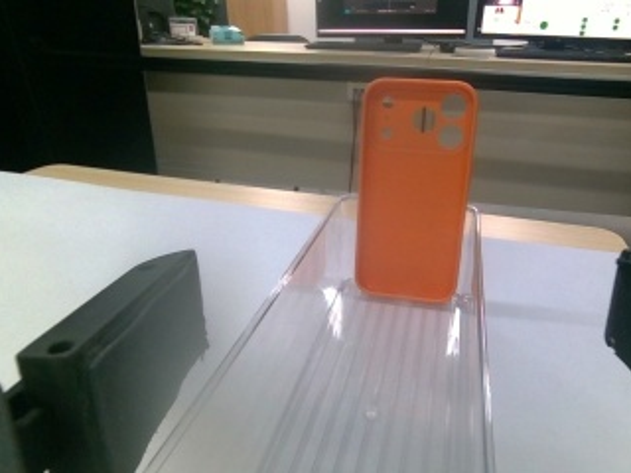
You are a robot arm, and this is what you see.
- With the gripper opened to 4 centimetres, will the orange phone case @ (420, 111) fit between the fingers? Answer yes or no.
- No.
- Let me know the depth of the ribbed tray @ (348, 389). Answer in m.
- ~0.247 metres.
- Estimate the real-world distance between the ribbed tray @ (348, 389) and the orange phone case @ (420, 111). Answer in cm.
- ~18.1 centimetres.
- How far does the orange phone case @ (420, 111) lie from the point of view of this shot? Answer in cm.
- ~28.4 centimetres.
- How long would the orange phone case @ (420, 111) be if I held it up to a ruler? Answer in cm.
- ~15.2 centimetres.
